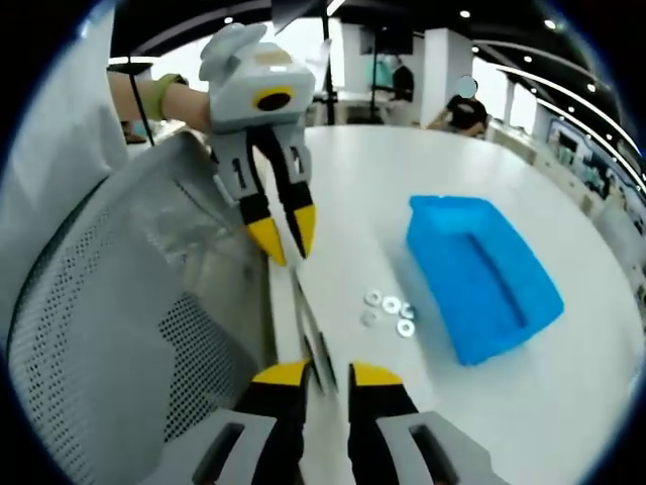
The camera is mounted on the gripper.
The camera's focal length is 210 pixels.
Find the depth of the blue container near 479,273.
A: 119 mm B: 195 mm
B
Does the spot at 445,150 lie beyond 300 mm of the camera?
A: Yes B: No
A
distance from camera to the metal tweezers near 311,338?
A: 288 mm B: 513 mm C: 162 mm
C
What is the distance between the blue container near 479,273 and the metal tweezers near 311,338, measured point to point?
A: 99 mm B: 194 mm
B
